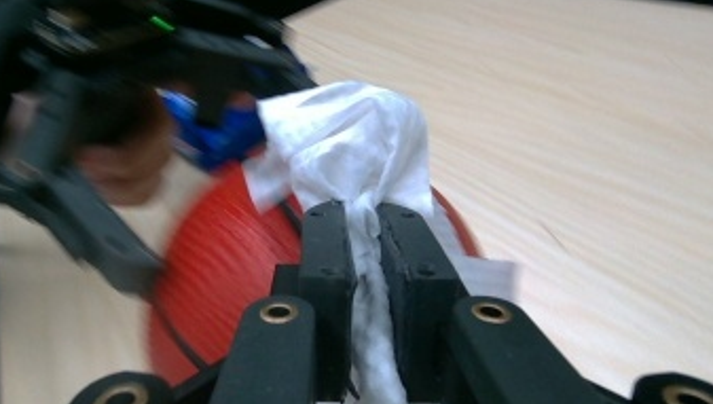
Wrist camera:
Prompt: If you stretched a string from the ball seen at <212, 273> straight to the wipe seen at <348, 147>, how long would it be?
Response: About 4.7cm

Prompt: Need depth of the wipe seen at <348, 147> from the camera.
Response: About 11.0cm

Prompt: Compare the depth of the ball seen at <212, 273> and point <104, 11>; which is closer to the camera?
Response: The ball seen at <212, 273>

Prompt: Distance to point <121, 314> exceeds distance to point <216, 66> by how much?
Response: About 7.9cm

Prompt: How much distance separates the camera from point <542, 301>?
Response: About 23.2cm

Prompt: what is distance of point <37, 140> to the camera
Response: About 13.5cm

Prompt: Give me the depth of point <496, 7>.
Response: About 51.4cm

